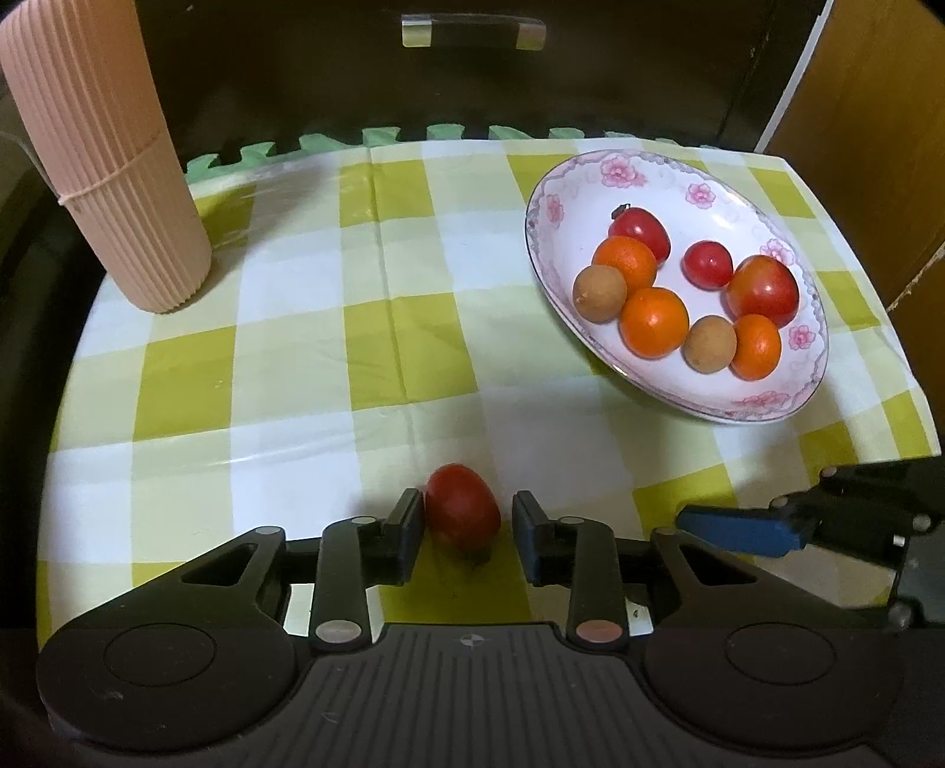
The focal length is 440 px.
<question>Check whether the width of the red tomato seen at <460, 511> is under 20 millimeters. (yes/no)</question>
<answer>No.</answer>
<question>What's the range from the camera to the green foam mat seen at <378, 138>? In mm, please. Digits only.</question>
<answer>266</answer>
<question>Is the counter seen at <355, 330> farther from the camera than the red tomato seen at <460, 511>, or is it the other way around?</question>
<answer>counter</answer>
